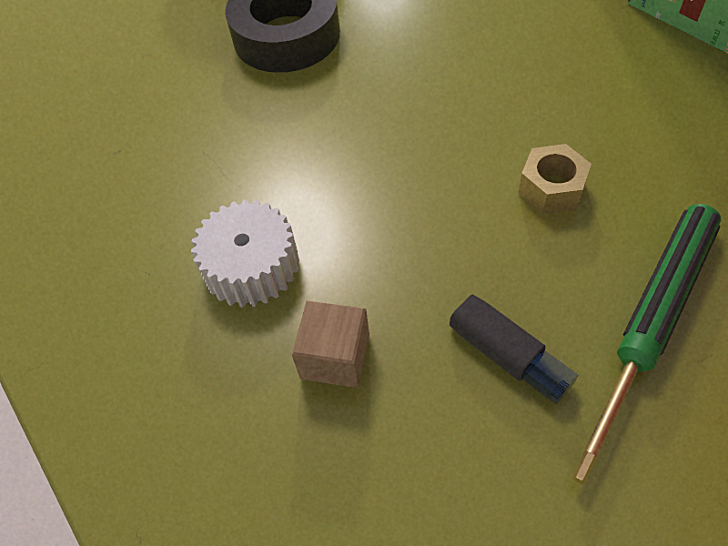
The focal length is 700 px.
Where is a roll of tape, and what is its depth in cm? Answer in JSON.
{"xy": [283, 40], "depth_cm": 34.2}
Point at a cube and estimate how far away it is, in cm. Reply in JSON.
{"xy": [331, 344], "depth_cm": 24.7}
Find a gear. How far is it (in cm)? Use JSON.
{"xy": [246, 253], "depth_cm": 27.5}
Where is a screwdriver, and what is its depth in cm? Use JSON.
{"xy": [656, 315], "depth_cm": 25.4}
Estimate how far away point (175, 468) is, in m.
0.25
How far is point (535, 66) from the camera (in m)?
0.35
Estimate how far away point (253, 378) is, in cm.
26.7
